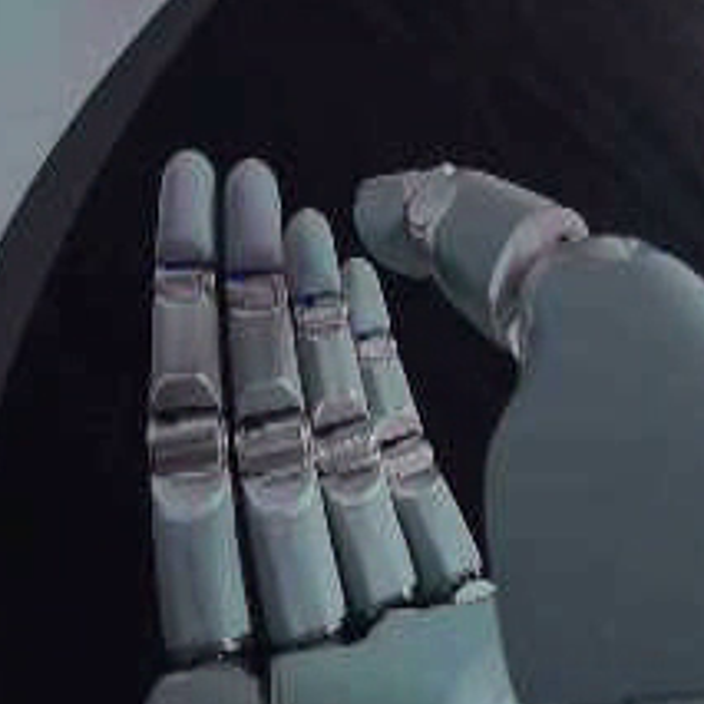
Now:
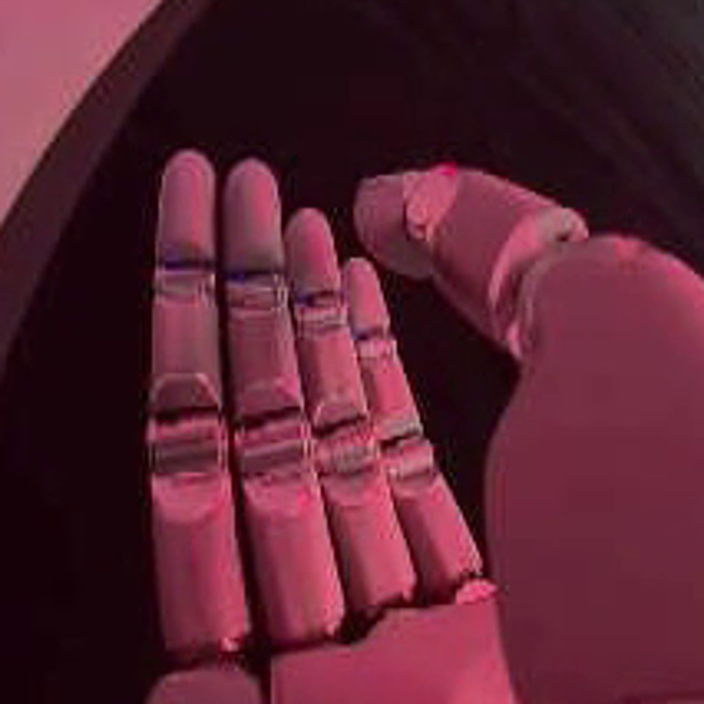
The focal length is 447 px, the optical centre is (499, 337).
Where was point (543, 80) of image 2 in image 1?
[546, 81]
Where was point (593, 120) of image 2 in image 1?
[596, 121]
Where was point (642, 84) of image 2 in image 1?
[645, 84]
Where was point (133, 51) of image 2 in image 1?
[136, 53]
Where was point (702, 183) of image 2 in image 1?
out of view
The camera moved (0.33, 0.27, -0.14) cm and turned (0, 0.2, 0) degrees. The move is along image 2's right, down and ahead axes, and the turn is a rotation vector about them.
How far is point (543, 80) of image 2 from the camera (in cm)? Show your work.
Same point in image 1: (546, 81)
Lens distortion: too large to triangulate
Depth by eye ≈ 111.0 cm
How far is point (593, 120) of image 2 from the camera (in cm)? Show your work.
Same point in image 1: (596, 121)
Lens distortion: too large to triangulate
Depth by eye ≈ 118.6 cm
